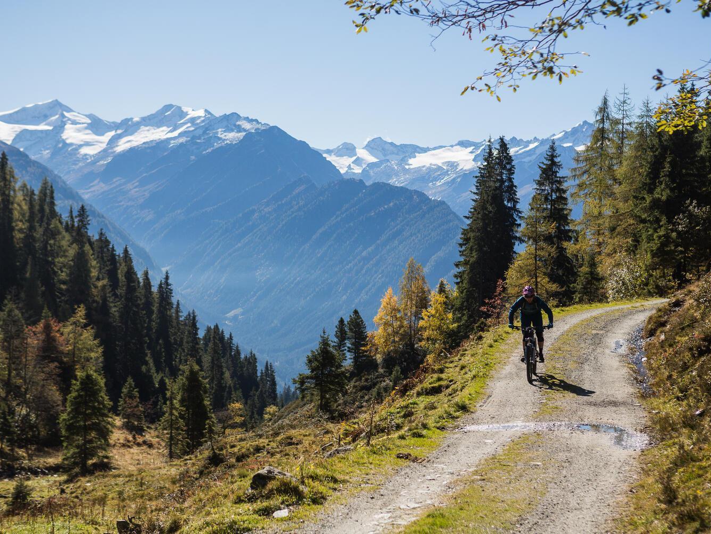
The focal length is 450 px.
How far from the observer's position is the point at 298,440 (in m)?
21.4

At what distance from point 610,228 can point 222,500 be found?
156 ft

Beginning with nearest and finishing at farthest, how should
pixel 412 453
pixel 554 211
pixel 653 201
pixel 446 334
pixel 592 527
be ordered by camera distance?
1. pixel 592 527
2. pixel 412 453
3. pixel 653 201
4. pixel 554 211
5. pixel 446 334

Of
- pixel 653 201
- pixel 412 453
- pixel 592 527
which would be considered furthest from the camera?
pixel 653 201

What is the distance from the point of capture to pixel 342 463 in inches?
389

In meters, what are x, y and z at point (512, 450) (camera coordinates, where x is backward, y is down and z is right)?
(-9.72, 3.95, 3.38)

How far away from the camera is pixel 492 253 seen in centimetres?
4842

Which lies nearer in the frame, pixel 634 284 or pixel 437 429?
pixel 437 429

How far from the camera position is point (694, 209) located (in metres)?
30.7

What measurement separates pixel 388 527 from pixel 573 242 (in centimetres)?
4568

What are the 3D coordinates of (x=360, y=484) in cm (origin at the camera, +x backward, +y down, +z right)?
(-881, 424, 11)

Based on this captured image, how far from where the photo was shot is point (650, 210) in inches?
1390

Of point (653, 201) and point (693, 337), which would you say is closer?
point (693, 337)

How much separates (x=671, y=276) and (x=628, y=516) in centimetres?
3494

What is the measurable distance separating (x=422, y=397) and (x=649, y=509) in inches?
405

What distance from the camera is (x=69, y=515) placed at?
13659 mm

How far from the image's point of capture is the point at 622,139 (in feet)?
169

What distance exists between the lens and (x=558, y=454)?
9.26 meters

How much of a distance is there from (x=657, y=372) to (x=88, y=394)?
49.6m

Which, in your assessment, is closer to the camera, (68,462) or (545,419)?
(545,419)

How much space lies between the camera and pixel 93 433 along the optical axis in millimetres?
45833

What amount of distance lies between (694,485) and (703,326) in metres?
8.27

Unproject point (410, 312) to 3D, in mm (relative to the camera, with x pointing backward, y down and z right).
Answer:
(-65660, 6643, 8006)
